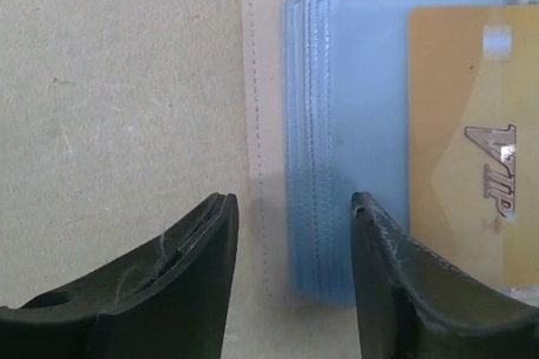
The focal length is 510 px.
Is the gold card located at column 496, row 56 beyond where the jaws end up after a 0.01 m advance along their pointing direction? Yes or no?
Yes.
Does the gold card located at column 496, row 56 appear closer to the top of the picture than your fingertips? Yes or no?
Yes.
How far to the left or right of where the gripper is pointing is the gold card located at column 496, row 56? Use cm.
Right: 6.0 cm.
